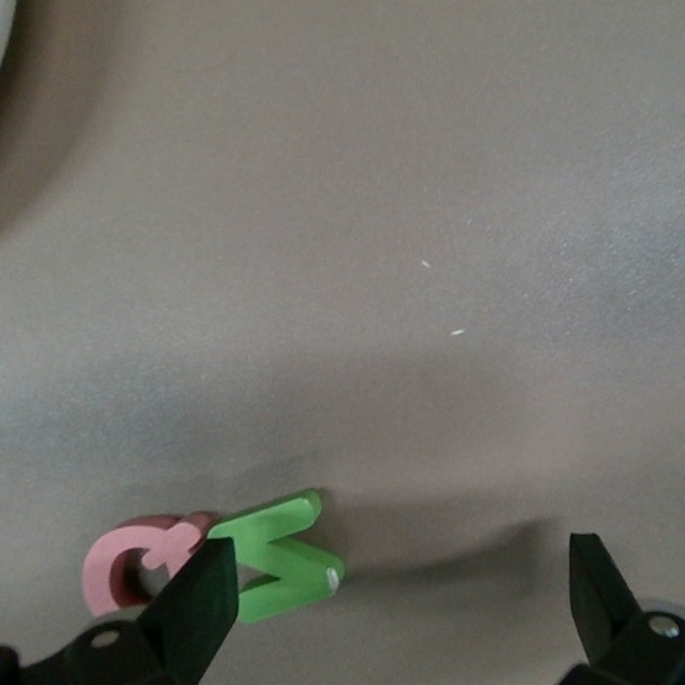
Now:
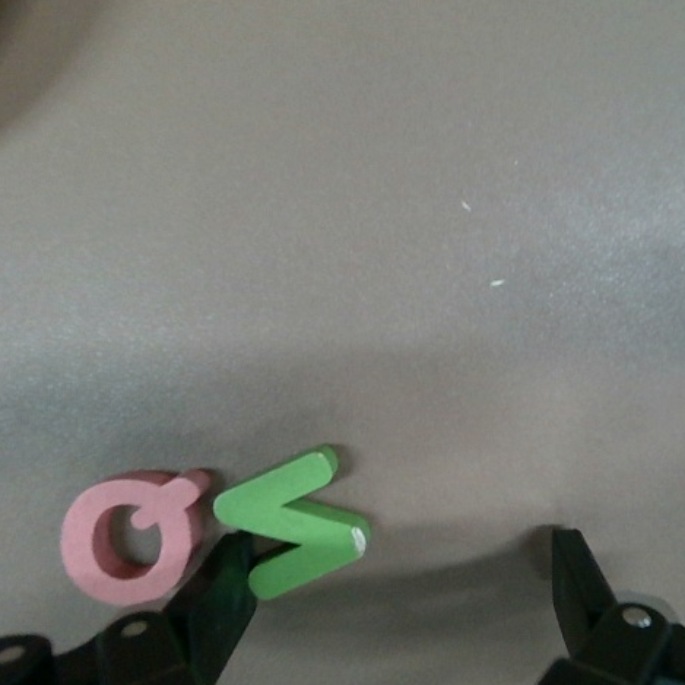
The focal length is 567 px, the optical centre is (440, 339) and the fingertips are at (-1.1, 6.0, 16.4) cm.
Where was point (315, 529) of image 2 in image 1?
[296, 566]
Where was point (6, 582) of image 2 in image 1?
[37, 619]
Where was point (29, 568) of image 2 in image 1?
[57, 607]
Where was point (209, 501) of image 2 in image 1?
[206, 534]
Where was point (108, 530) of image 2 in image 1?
[123, 571]
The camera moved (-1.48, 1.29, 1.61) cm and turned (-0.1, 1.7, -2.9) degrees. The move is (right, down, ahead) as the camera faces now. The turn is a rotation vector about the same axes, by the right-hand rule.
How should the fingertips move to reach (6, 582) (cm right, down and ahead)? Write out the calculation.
Same point in image 1: (37, 619)
Lens distortion: small
With the camera's turn undone = (37, 619) rotated by (0.1, -1.7, 2.9) degrees = (-3, 602)
Parallax in y = 602 - 582 = 20 px
Pixels from centre = 602 - 339 = 263 px
Depth = (focal length * move down - pixels from centre * move ahead) / parallax = (567 * 1.29 - 263 * 1.61) / 20 = (731.43 - 423.43) / 20 = 308 / 20 = 15.4 cm
Right of the camera ~ -11.9 cm
Down from the camera ~ 6.7 cm
Offset = (right, down, depth) - fingertips = (-11.9, 6.7, 15.4) - (-1.1, 6.0, 16.4) = (-10.8, 0.7, -1.0) cm
Is that point where the fingertips would close? no
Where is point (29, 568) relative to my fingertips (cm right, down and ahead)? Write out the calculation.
Same point in image 1: (57, 607)
Lens distortion: small
With the camera's turn undone = (57, 607) rotated by (0.1, -1.7, 2.9) degrees = (19, 591)
Parallax in y = 591 - 568 = 23 px
Pixels from centre = 591 - 339 = 252 px
Depth = (focal length * move down - pixels from centre * move ahead) / parallax = (567 * 1.29 - 252 * 1.61) / 23 = (731.43 - 405.72) / 23 = 325.71 / 23 = 14.2 cm
Right of the camera = (x - centre x) * depth / focal length = (29 - 440) * 14.2 / 567 = -10.3 cm
Down from the camera = (y - centre y) * depth / focal length = (568 - 339) * 14.2 / 567 = 5.7 cm
Offset = (right, down, depth) - fingertips = (-10.3, 5.7, 14.2) - (-1.1, 6.0, 16.4) = (-9.2, -0.3, -2.2) cm
Is that point where the fingertips would close? no
